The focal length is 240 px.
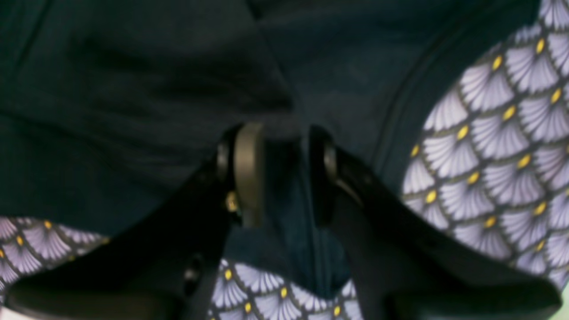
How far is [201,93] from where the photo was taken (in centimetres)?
13.7

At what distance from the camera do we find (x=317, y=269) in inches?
6.37

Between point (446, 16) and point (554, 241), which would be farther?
point (554, 241)

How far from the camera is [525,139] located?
14.4 centimetres

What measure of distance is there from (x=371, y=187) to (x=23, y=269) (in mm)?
227

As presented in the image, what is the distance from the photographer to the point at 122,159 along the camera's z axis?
5.65 inches

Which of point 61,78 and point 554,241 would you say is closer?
point 61,78

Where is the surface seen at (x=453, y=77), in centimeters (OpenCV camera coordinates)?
(9.5, -4.7, 13.6)

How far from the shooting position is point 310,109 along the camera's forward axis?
0.451 feet

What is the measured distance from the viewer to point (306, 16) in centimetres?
13.0

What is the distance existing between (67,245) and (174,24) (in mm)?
152

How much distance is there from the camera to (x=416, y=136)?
143mm

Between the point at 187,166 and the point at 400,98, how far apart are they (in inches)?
5.12

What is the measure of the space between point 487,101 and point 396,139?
0.185 feet

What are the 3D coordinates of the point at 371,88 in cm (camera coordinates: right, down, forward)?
(4.9, -4.1, 13.8)

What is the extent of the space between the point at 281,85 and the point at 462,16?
0.343ft

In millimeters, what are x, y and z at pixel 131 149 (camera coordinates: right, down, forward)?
(-90, -6, 142)

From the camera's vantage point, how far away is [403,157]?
145mm

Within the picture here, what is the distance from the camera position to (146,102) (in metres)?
0.137

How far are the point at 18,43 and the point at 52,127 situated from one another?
46 mm
